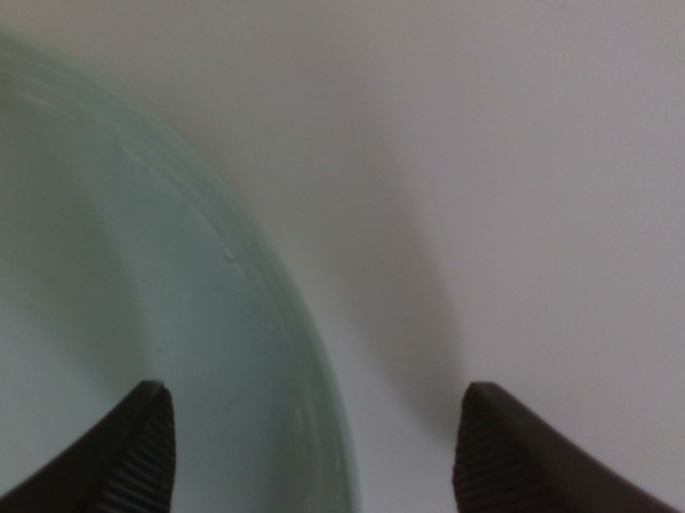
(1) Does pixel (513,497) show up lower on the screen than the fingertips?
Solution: Yes
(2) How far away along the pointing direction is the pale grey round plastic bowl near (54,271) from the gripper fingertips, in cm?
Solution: 2.5 cm
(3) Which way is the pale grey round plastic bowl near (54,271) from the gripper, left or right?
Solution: Left
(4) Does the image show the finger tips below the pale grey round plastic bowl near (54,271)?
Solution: Yes
